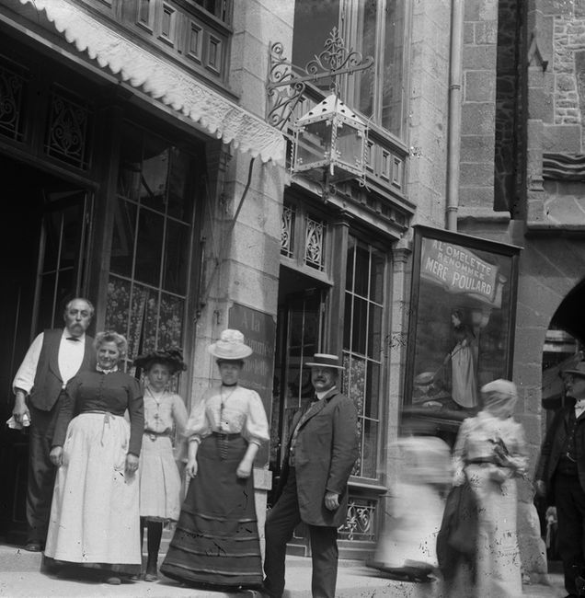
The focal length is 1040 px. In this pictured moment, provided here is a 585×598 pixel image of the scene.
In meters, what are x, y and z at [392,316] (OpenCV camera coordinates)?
(1.31, 0.23, 13.61)

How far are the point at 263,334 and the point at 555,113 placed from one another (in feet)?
23.4

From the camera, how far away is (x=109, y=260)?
927 cm

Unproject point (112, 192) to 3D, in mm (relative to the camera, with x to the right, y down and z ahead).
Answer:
(-1613, -953, 9328)

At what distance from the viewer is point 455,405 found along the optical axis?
43.7 feet

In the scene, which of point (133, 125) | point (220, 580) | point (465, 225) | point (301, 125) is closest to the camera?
point (220, 580)

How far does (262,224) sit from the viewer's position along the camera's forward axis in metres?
10.8

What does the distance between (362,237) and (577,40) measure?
17.3 feet

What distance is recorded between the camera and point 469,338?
539 inches

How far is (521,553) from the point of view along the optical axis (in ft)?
43.2

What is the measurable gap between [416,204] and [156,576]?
24.5ft

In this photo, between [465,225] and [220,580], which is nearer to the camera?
[220,580]

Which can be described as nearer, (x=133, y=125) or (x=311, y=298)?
(x=133, y=125)

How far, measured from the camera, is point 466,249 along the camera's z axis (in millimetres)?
13656

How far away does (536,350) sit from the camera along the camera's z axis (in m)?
14.5

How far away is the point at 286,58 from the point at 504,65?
23.6 ft

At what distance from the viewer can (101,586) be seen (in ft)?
23.7

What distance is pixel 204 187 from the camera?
10.4 metres

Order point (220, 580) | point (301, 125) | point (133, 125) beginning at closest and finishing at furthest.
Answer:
1. point (220, 580)
2. point (133, 125)
3. point (301, 125)

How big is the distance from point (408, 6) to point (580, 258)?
427 cm

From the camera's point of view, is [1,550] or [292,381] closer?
[1,550]

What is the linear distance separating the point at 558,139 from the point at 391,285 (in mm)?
3724

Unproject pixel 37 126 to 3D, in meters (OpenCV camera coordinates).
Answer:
(-2.15, -1.46, 8.77)
